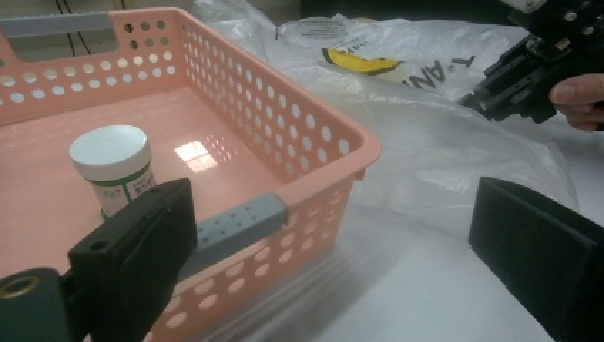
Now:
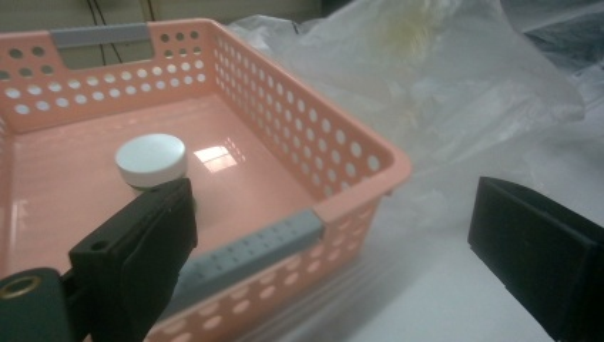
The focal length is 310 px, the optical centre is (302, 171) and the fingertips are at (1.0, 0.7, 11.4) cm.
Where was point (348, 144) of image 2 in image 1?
[318, 129]
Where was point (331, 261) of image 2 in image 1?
[305, 250]
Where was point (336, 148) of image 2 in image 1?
[307, 134]
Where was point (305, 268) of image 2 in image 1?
[277, 258]
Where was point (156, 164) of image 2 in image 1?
[115, 156]
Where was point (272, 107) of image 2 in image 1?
[243, 96]
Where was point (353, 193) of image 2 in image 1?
[320, 175]
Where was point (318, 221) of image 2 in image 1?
[280, 205]
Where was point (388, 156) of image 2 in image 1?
[357, 137]
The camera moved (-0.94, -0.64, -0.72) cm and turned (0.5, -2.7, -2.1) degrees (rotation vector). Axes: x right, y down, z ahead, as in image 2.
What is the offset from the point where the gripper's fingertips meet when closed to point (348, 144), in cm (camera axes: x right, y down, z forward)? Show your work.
In image 1: (318, 129)
Lens distortion: small
Without the rotation = (318, 129) rotated by (-0.5, 2.7, 2.1) degrees = (334, 132)
Parallax in x = 334 - 348 = -14 px
Pixels from centre = 334 - 302 = 32 px
Depth = (focal length × move right - pixels from centre × move ahead) / parallax = (310 × (-0.94) - 32 × (-0.72)) / (-14) = (-291.4 - (-23.04)) / (-14) = -268.36 / (-14) = 19.2 cm
Right of the camera = (x - centre x) × depth / focal length = (348 - 302) × 19.2 / 310 = 2.8 cm
Down from the camera = (y - centre y) × depth / focal length = (144 - 171) × 19.2 / 310 = -1.7 cm
From the fingertips = (right, down, depth) - fingertips = (2.8, -1.7, 19.2) - (1.0, 0.7, 11.4) = (1.8, -2.4, 7.8) cm
If I closed now, would that point be between the fingertips? no
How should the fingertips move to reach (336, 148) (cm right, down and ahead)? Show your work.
In image 1: (307, 134)
Lens distortion: small
Without the rotation = (307, 134) rotated by (-0.5, 2.7, 2.1) degrees = (323, 137)
Parallax in x = 323 - 336 = -13 px
Pixels from centre = 323 - 302 = 21 px
Depth = (focal length × move right - pixels from centre × move ahead) / parallax = (310 × (-0.94) - 21 × (-0.72)) / (-13) = (-291.4 - (-15.12)) / (-13) = -276.28 / (-13) = 21.3 cm
Right of the camera = (x - centre x) × depth / focal length = (336 - 302) × 21.3 / 310 = 2.3 cm
Down from the camera = (y - centre y) × depth / focal length = (148 - 171) × 21.3 / 310 = -1.6 cm
From the fingertips = (right, down, depth) - fingertips = (2.3, -1.6, 21.3) - (1.0, 0.7, 11.4) = (1.3, -2.3, 9.9) cm
If I closed now, would that point be between the fingertips? no
